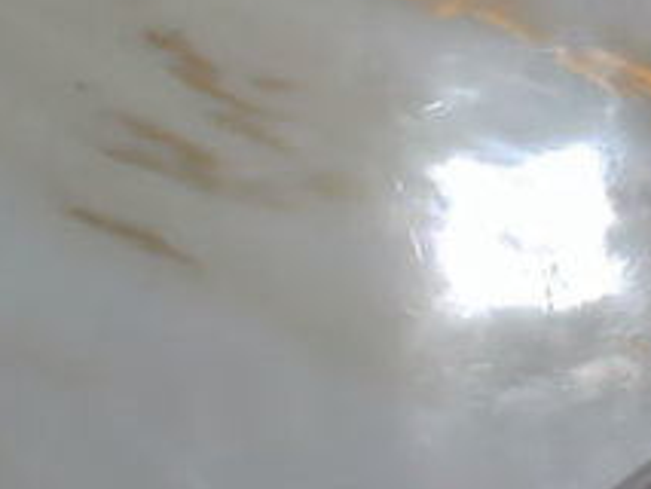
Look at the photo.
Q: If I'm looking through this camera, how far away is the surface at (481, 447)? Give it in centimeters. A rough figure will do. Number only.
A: 28
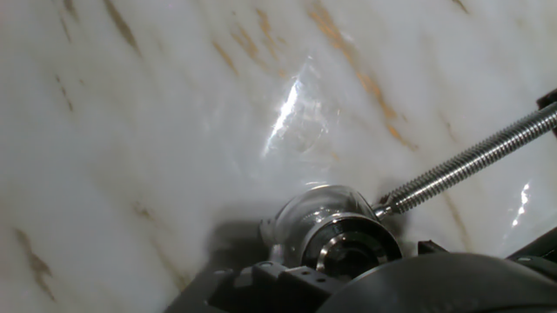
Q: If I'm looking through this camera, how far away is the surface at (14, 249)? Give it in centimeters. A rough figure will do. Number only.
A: 27
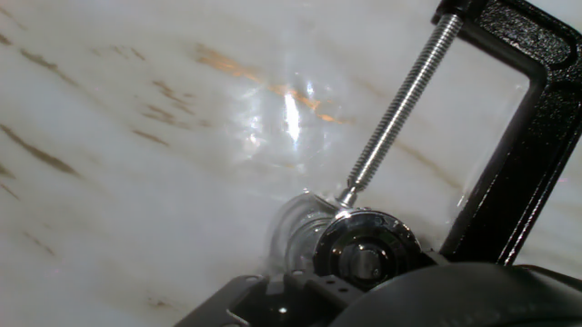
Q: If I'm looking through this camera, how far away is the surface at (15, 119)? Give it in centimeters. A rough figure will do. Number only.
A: 31
